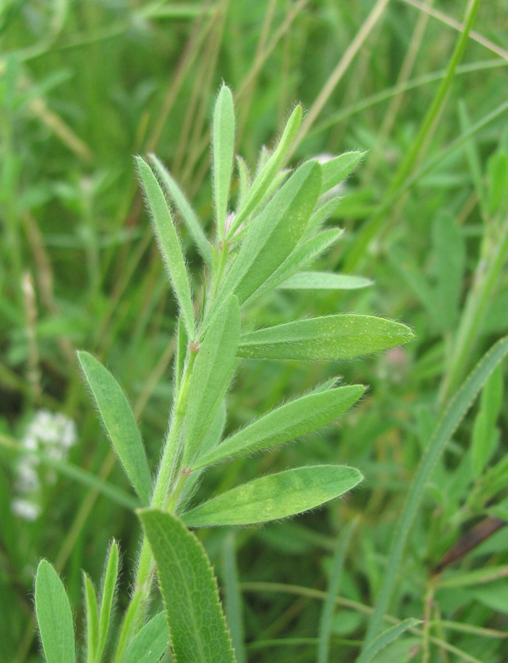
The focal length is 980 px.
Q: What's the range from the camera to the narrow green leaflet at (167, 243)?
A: Approx. 9.0 cm
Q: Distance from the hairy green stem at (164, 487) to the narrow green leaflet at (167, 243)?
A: Approx. 2.2 cm
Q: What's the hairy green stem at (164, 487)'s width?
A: Approx. 0.2 cm
